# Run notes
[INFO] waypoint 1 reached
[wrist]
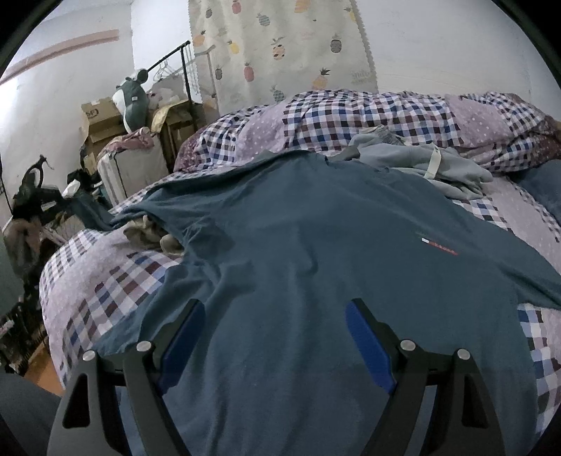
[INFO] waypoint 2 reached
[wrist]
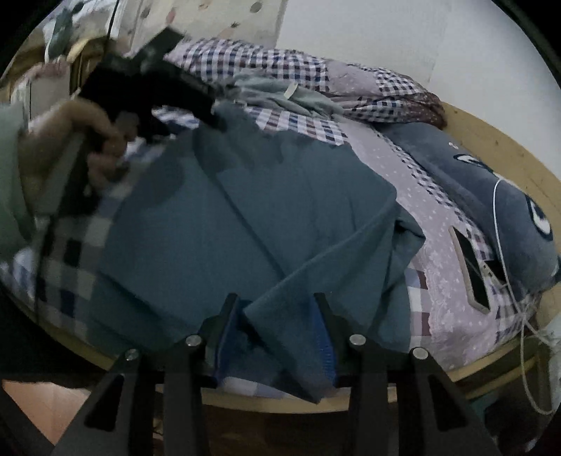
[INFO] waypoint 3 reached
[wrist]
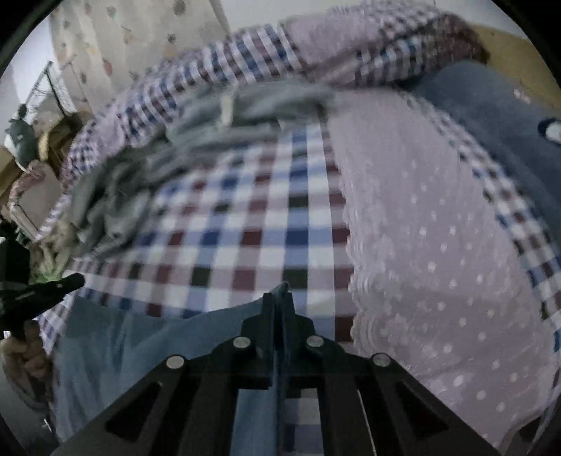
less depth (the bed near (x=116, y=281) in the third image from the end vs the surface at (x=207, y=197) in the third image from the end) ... bed near (x=116, y=281) in the third image from the end
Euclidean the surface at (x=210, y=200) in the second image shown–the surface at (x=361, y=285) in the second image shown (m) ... 0.132
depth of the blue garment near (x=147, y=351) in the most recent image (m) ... 0.166
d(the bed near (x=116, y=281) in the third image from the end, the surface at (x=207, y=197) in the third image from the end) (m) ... 0.232
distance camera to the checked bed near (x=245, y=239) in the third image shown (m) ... 0.239
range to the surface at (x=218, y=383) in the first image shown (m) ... 0.148
